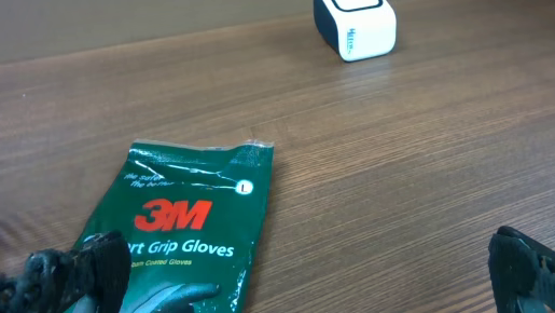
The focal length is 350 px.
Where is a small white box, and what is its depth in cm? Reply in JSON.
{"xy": [355, 15], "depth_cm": 46.1}
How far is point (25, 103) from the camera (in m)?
0.423
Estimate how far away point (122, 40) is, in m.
0.544
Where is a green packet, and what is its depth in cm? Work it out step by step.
Position in the image: (184, 200)
Opposite edges: (84, 229), (260, 229)
Size in the image = 260 - 84 = 176 px
True size ≈ 13.5 cm
Depth = focal length * true size / size in the image = 350 * 13.5 / 176 = 26.8 cm
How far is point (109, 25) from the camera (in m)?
0.526
